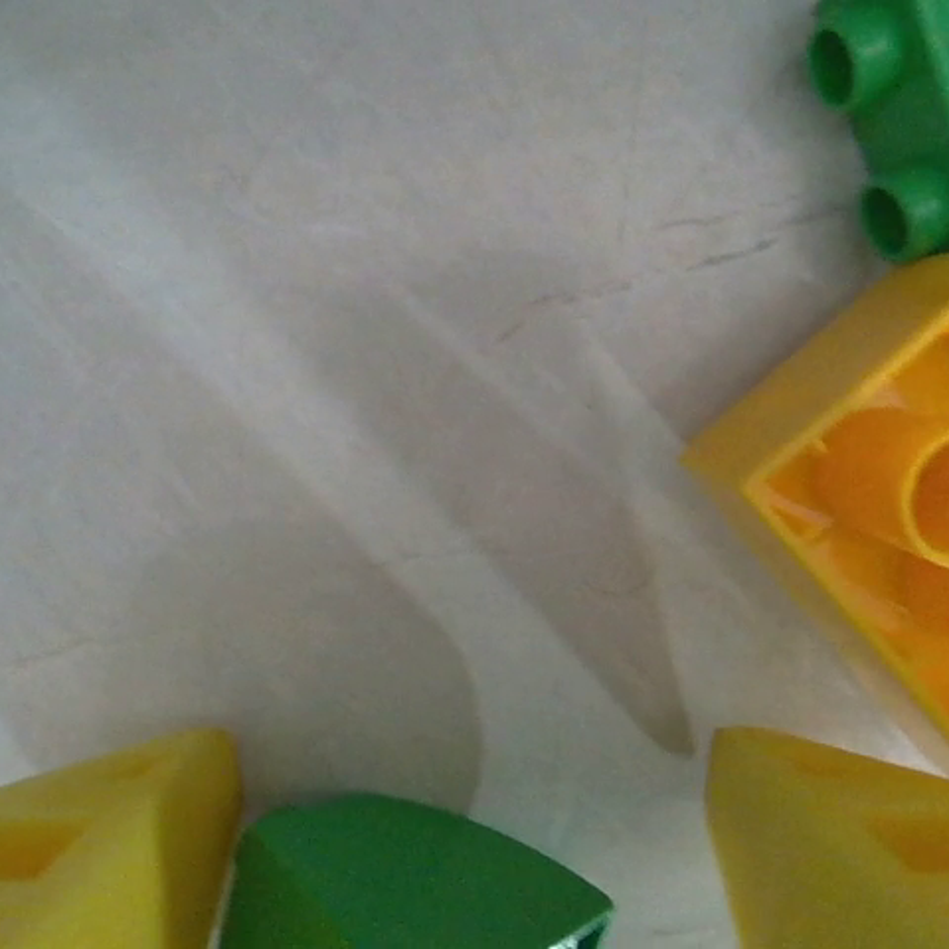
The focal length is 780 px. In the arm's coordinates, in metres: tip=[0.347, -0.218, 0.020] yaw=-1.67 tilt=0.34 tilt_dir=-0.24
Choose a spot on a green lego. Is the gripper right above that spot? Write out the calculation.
Green lego: pixel (366, 870)
Going straight down, the gripper lands at: (469, 770)
Offset right in the image ≈ -0.012 m
Offset up in the image ≈ -0.002 m
Image right, in the arm's axes = (cos(yaw), sin(yaw)) = (cos(-1.67), sin(-1.67)) = (-0.099, -0.995)
Image up, in the arm's axes = (-sin(yaw), cos(yaw)) = (0.995, -0.099)
Move = offset right · image right + offset up · image up = -0.012 · (-0.099, -0.995) + (-0.002) · (0.995, -0.099) = (-0.001, 0.012) m
Target = tip + move = (0.347, -0.218) + (-0.001, 0.012) = (0.346, -0.206) m
Distance to move = √((-0.001)² + 0.012²) = 0.012 m
Lined up (within 0.02 m)? 0.012 < 0.02, so yes
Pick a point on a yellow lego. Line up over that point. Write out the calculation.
Yellow lego: pixel (912, 469)
Going straight down, the gripper lands at: (469, 770)
Offset right in the image ≈ 0.037 m
Offset up in the image ≈ 0.039 m
Image right, in the arm's axes = (cos(yaw), sin(yaw)) = (cos(-1.67), sin(-1.67)) = (-0.099, -0.995)
Image up, in the arm's axes = (-sin(yaw), cos(yaw)) = (0.995, -0.099)
Move = offset right · image right + offset up · image up = 0.037 · (-0.099, -0.995) + 0.039 · (0.995, -0.099) = (0.035, -0.041) m
Target = tip + move = (0.347, -0.218) + (0.035, -0.041) = (0.382, -0.259) m
Distance to move = √(0.035² + (-0.041)²) = 0.054 m
Lined up before the move (within 0.02 m)? 0.054 ≥ 0.02, so no
